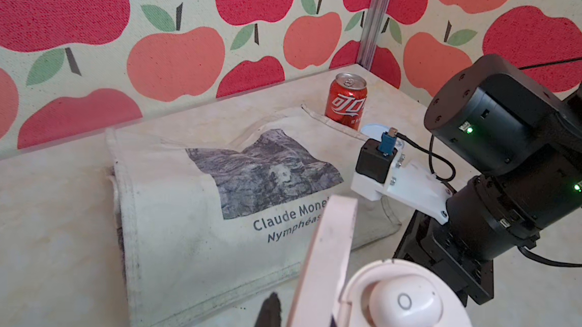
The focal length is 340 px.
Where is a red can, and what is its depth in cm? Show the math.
Pixel: (347, 92)
Edge pixels: (340, 123), (352, 74)
Size in the image = sqrt((352 - 340)**2 + (123 - 74)**2) = 50 px
Real size ~ 8.2 cm
Depth = focal length * real size / size in the image = 340 * 8.2 / 50 = 55.8 cm
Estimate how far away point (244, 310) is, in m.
0.37
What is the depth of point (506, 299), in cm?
43.1
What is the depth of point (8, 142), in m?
0.52
